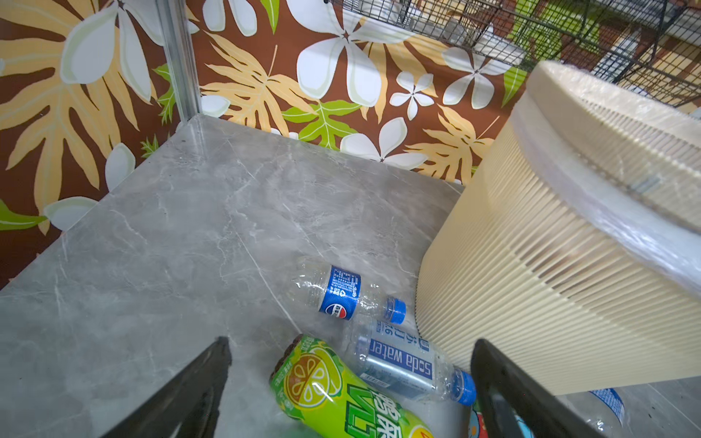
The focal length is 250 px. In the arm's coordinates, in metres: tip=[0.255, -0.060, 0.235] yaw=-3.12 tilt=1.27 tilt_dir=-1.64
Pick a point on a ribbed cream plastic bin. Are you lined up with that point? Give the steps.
Ribbed cream plastic bin: pixel (563, 245)
Going straight down, the gripper lands at: (287, 436)
Error right in the image: about 0.158 m
Error up in the image: about 0.077 m
Image right, in the arm's axes = (cos(yaw), sin(yaw)) = (cos(-3.12), sin(-3.12)) = (-1.000, -0.022)
Image up, in the arm's axes = (-sin(yaw), cos(yaw)) = (0.022, -1.000)
Move = error right * image right + error up * image up = 0.158 * (-1.000, -0.022) + 0.077 * (0.022, -1.000) = (-0.156, -0.080) m
Goal = tip + move = (0.255, -0.060) + (-0.156, -0.080) = (0.099, -0.140) m
Length of the move = sqrt((-0.156)^2 + (-0.080)^2) = 0.175 m
Lined up (within 0.02 m)? 0.175 >= 0.02, so no
